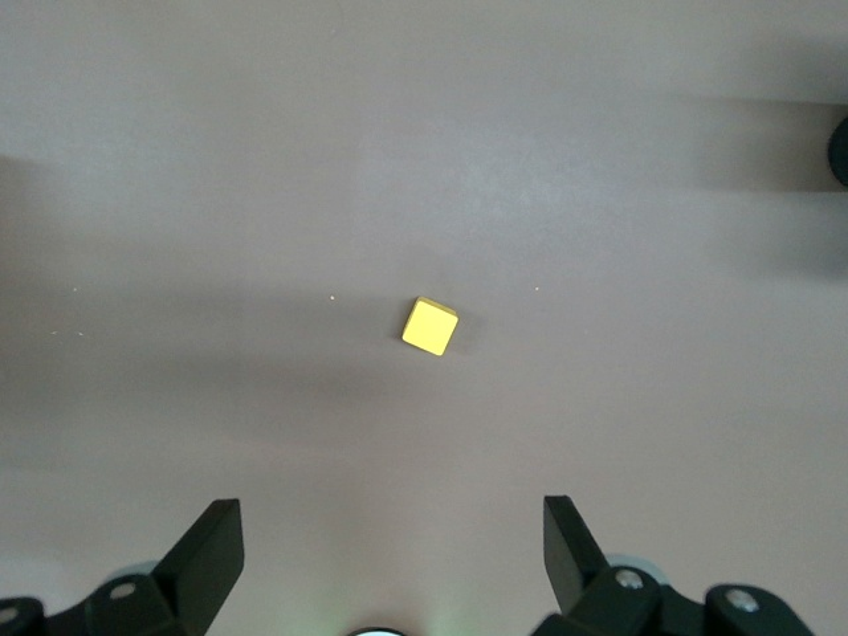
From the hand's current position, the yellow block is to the right.
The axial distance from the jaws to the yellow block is 41 centimetres.
